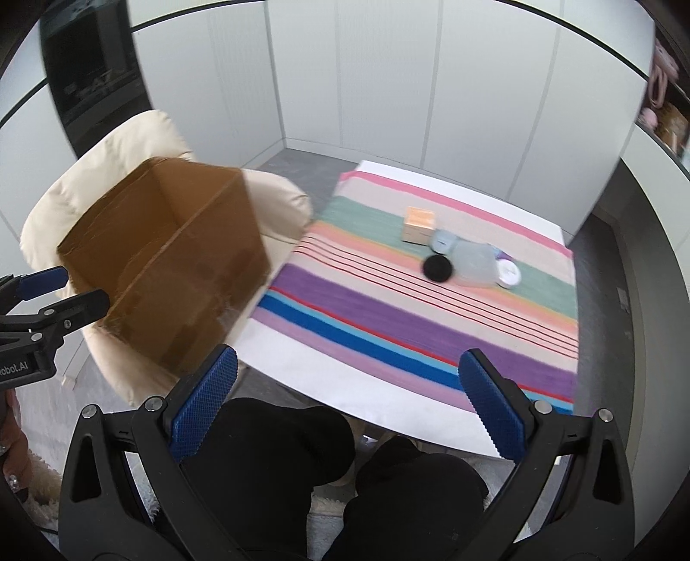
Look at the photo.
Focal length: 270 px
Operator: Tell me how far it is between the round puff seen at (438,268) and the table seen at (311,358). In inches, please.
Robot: Looks like 9.8 in.
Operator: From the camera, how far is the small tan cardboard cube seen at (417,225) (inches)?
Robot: 17.3 in, roughly.
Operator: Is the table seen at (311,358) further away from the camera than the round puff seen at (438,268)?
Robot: no
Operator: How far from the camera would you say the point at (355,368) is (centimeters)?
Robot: Approximately 34.6 cm.
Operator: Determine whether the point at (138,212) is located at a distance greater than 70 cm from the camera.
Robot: no
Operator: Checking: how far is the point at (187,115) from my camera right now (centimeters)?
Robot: 87.2 cm from the camera.
